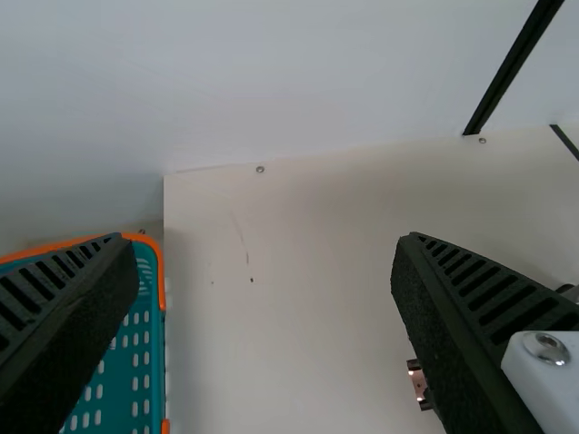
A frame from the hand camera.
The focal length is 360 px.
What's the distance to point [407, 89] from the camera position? approx. 567 mm
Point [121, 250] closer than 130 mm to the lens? yes
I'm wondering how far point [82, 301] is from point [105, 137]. approx. 523 mm
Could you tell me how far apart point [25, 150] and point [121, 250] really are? approx. 555 mm
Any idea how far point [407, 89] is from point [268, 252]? approx. 344 mm
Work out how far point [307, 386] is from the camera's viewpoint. approx. 452 mm
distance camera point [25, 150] approx. 524 mm
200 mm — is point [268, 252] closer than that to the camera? no
